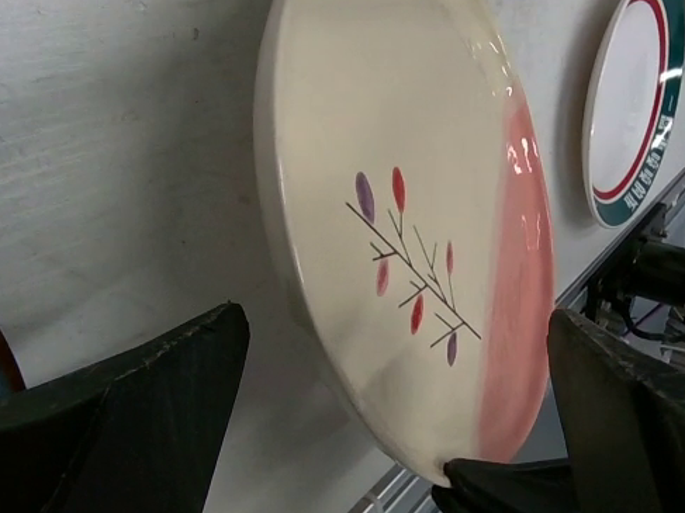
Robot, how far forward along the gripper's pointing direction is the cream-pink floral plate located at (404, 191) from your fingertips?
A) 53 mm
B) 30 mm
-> A
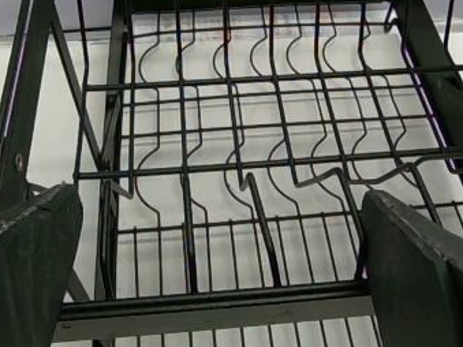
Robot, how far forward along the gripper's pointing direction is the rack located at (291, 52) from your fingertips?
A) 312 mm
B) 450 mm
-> A
